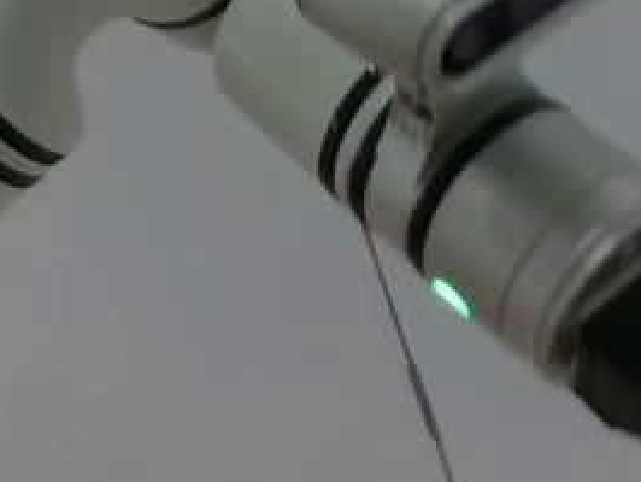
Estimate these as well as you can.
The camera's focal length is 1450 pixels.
depth from camera for pixel (594, 22)
A. 87.5 centimetres
B. 171.9 centimetres
A.
depth from camera for pixel (336, 244)
A. 87.0 centimetres
B. 170.7 centimetres
C. 239.0 centimetres
D. 121.9 centimetres
A.
depth from camera for pixel (160, 162)
A. 56.6 centimetres
B. 37.0 centimetres
C. 86.5 centimetres
C.
depth from camera for pixel (338, 331)
A. 256.3 centimetres
B. 50.7 centimetres
C. 149.4 centimetres
D. 87.0 centimetres
D.
depth from camera for pixel (596, 109)
A. 177.3 centimetres
B. 359.2 centimetres
C. 87.5 centimetres
D. 727.9 centimetres
C.
depth from camera for pixel (92, 454)
A. 86.5 centimetres
B. 145.8 centimetres
A.
How far off is pixel (598, 454) from whoever took this picture?
A. 130.9 centimetres
B. 87.6 centimetres
B.
